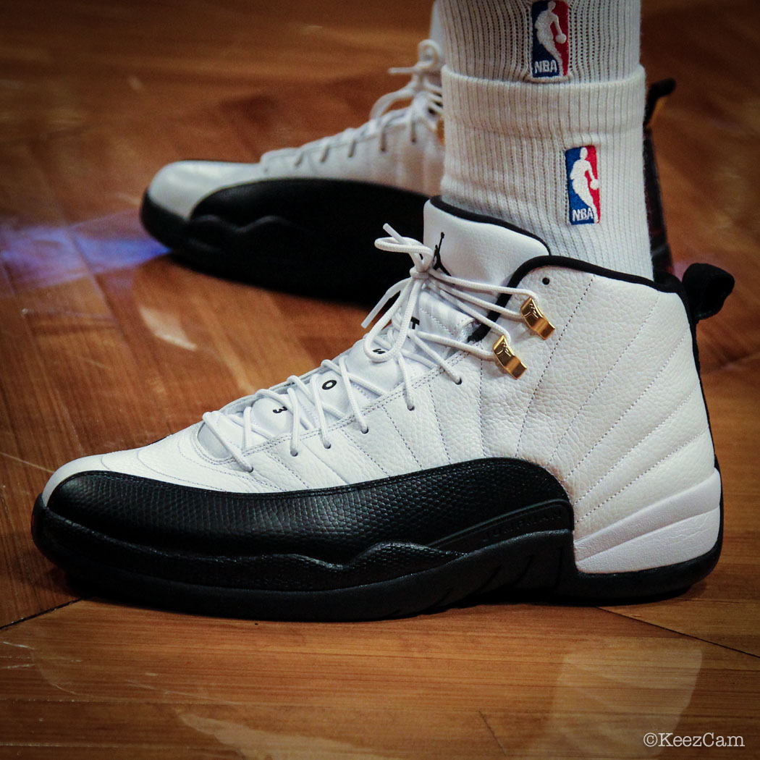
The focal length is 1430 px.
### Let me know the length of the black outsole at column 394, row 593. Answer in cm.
31.4

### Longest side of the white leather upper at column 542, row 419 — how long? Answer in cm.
30.9

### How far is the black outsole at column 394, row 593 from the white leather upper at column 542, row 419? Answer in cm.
10.8

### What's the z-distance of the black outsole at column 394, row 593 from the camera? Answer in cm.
67.6

